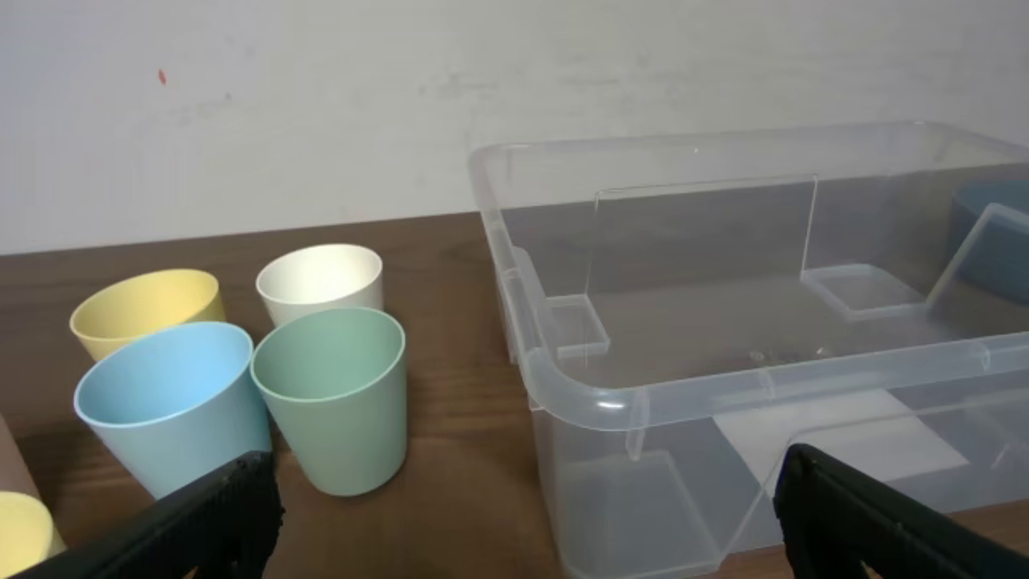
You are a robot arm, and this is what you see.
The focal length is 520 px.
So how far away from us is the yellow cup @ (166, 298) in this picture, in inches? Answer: About 13.2 inches
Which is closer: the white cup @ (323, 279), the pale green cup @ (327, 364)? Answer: The pale green cup
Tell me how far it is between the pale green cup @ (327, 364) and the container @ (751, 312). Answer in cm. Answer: About 32.6 centimeters
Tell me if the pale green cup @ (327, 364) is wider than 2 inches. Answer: Yes
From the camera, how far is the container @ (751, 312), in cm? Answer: About 42.5 centimeters
